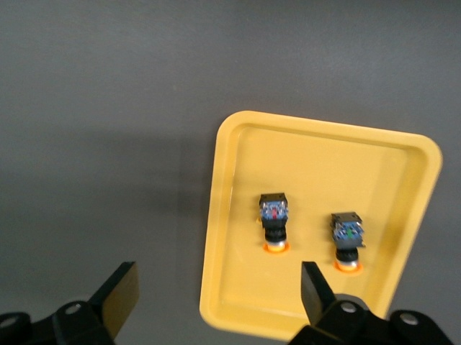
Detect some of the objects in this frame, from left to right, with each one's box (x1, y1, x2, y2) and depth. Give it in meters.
- yellow plastic tray: [200, 111, 442, 340]; 0.359 m
- small black electronic component: [259, 193, 288, 252]; 0.357 m
- small black electronic component: [331, 212, 364, 272]; 0.356 m

